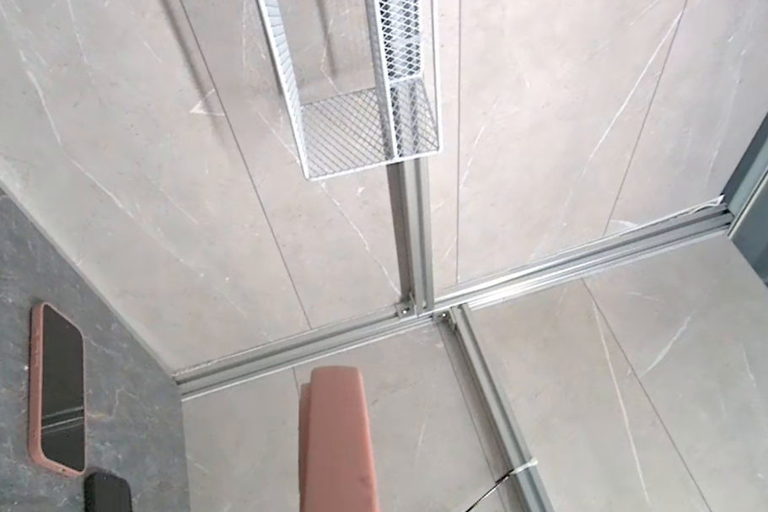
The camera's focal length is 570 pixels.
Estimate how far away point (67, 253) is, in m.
0.679
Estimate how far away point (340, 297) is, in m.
0.897
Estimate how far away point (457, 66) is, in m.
0.603
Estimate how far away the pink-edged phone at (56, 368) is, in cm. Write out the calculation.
Real size ≈ 14.9 cm
Endpoints: (56, 310), (56, 471)
Size in the image = 471 - 310 = 161 px
Depth = focal length * real size / size in the image = 570 * 14.9 / 161 = 52.8 cm
